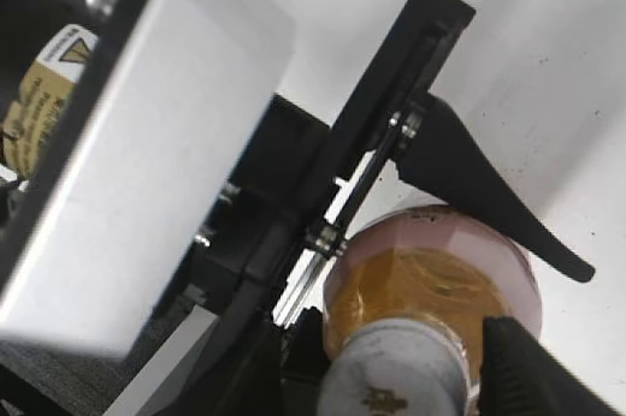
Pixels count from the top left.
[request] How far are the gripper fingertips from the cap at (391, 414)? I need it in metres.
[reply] 0.010
